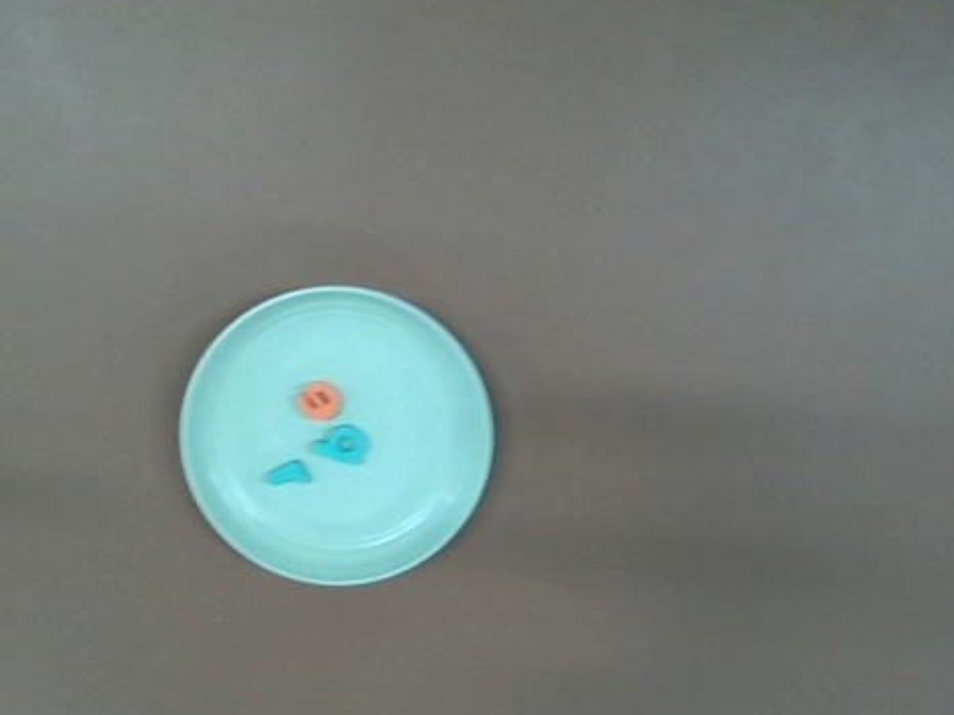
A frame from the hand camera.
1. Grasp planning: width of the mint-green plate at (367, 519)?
I'd put it at 20.0 centimetres.
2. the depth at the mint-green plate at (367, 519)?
Close to 54.5 centimetres.
